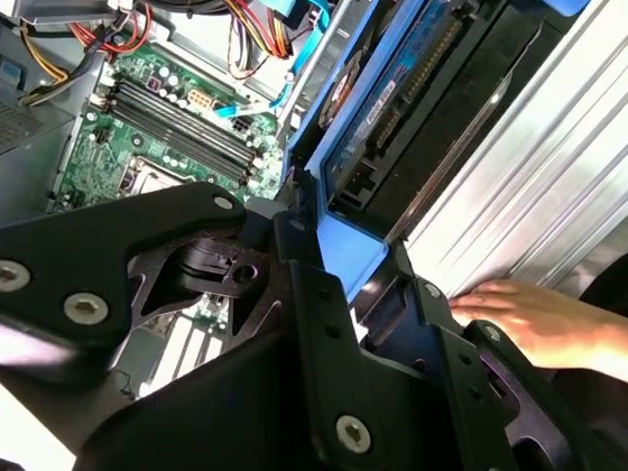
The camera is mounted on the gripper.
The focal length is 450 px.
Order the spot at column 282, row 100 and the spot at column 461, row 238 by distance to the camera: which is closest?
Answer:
the spot at column 282, row 100
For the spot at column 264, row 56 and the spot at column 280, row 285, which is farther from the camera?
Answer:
the spot at column 264, row 56
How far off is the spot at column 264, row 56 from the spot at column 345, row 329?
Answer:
13.7 inches
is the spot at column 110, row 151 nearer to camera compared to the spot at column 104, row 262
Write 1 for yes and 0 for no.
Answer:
0
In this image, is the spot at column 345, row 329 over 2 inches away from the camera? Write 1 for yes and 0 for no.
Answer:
1
